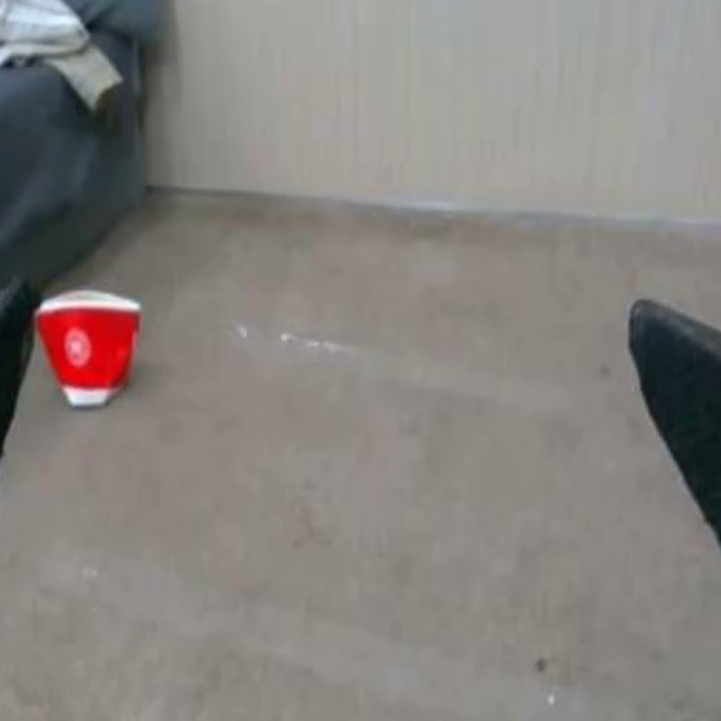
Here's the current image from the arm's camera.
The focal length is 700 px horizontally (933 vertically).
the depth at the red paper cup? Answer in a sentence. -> The red paper cup appears at a camera distance of 0.935 metres.
